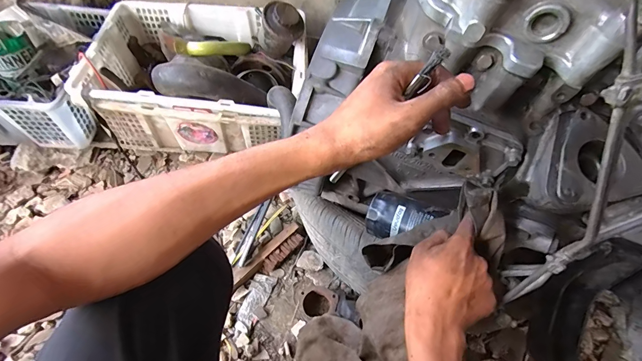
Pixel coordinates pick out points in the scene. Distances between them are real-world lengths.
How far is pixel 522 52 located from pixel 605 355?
666 mm

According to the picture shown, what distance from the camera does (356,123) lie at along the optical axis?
263 millimetres

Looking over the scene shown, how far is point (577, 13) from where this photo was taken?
11.34 inches

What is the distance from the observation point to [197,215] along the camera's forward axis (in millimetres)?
258

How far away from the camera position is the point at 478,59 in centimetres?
34.1

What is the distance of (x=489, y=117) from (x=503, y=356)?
502mm

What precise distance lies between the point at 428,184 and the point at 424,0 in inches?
10.79

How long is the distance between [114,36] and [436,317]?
0.91 m

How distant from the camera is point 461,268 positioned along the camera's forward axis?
0.34 metres

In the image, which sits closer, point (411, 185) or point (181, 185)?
point (181, 185)

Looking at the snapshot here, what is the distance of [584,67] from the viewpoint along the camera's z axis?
305 millimetres

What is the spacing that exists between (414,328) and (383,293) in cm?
9.9

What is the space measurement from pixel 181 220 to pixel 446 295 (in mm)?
250

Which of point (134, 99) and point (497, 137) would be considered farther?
point (134, 99)

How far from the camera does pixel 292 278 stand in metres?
0.71

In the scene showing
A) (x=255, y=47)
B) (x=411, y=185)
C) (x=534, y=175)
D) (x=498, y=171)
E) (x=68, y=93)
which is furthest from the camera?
(x=255, y=47)

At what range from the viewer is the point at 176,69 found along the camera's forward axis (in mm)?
646

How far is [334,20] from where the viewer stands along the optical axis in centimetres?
46.5

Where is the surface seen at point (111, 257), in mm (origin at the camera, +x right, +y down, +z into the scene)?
(-150, 55, 241)

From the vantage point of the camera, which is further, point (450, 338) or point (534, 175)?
point (534, 175)

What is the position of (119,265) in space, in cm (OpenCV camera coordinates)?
(-14.6, 6.2, 24.4)

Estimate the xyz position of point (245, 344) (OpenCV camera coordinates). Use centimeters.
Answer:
(-13.7, 30.0, 61.7)

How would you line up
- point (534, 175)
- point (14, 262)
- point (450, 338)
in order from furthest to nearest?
point (534, 175)
point (450, 338)
point (14, 262)
